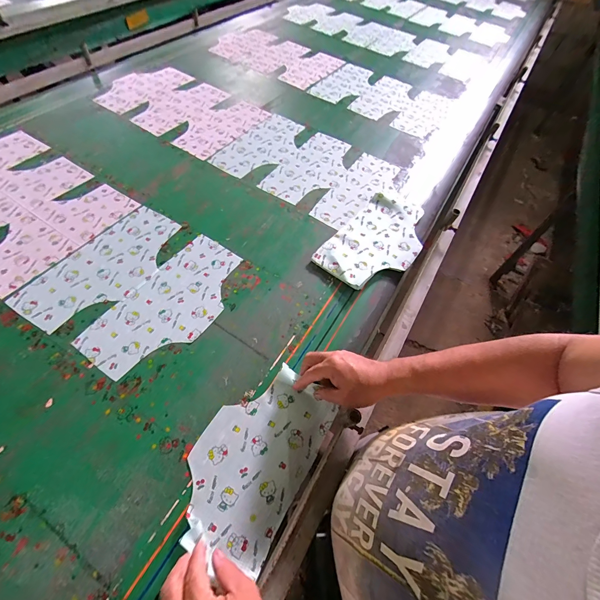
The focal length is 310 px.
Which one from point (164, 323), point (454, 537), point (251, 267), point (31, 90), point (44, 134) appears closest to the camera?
point (454, 537)

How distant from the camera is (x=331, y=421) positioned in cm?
51.2

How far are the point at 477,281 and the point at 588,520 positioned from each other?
2002 mm

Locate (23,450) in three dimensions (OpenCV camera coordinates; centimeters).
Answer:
(-40.6, 22.1, 45.2)

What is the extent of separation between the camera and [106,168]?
31.90 inches

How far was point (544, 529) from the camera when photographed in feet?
0.68

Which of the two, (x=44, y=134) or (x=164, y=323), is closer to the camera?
(x=164, y=323)

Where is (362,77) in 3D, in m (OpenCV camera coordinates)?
(0.258, -0.914, 1.266)

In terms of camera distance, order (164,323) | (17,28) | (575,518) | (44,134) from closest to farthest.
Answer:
1. (575,518)
2. (164,323)
3. (44,134)
4. (17,28)

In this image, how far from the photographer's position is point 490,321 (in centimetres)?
180.4

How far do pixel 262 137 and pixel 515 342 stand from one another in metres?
0.88

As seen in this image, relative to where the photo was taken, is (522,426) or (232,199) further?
(232,199)

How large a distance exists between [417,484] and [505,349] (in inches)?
8.98

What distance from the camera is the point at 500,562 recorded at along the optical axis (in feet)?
0.70

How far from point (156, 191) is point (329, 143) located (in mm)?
537

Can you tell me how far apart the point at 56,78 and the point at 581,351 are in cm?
162.8

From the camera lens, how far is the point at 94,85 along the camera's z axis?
1059 millimetres

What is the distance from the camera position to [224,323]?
1.935ft

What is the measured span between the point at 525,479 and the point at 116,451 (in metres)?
0.51

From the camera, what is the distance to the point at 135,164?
32.79 inches

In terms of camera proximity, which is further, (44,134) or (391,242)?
(44,134)

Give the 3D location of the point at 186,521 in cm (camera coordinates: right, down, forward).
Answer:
(-15.4, 30.1, 41.9)

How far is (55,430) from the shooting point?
46.7 centimetres
